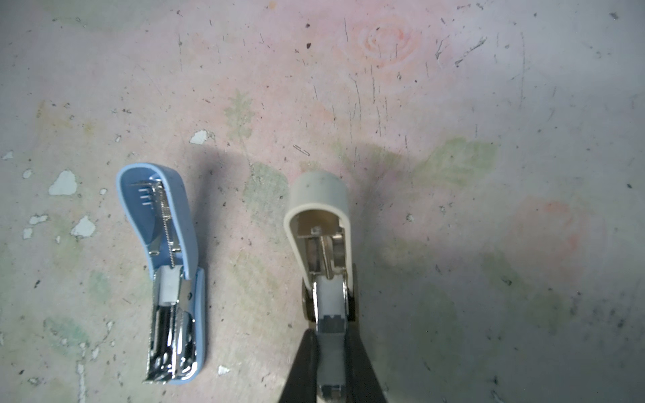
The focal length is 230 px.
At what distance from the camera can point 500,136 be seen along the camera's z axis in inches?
5.48

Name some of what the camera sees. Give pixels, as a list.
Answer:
- beige stapler (319, 197)

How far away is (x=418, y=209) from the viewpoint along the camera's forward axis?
136mm

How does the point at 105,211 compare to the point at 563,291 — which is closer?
the point at 563,291

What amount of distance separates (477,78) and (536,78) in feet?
0.117

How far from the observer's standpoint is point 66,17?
18.1 cm

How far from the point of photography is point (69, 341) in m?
0.141

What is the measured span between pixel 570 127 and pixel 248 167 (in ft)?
0.654

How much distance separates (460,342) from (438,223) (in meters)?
0.061

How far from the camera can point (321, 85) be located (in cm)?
15.4

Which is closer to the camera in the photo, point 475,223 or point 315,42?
point 475,223

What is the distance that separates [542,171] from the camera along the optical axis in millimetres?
134

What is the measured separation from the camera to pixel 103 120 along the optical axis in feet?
0.536

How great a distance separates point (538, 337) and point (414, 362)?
6.7 centimetres

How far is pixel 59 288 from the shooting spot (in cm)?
14.7

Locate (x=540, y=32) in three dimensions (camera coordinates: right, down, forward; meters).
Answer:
(0.138, -0.109, 0.148)

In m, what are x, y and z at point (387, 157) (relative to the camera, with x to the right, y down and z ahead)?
(0.038, -0.031, 0.143)

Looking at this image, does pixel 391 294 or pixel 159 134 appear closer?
pixel 391 294
